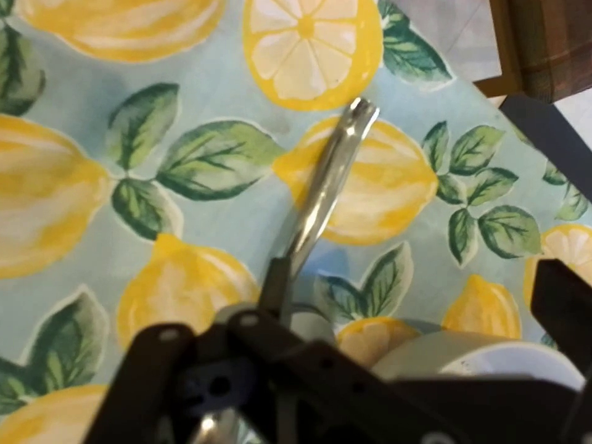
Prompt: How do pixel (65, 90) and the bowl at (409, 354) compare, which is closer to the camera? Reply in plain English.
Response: Pixel (65, 90), by the look of it.

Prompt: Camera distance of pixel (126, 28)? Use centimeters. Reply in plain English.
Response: About 19.6 cm.

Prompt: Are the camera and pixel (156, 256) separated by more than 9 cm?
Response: Yes

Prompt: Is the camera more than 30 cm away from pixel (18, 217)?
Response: No

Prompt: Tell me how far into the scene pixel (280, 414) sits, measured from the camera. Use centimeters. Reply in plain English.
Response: The depth is 9.8 cm.

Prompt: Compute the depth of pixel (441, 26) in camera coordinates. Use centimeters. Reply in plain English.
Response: Somewhere near 107.2 cm.

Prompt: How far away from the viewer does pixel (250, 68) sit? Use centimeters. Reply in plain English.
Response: About 21.2 cm from the camera.

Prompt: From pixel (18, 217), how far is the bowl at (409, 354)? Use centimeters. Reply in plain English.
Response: 18.5 cm or so.

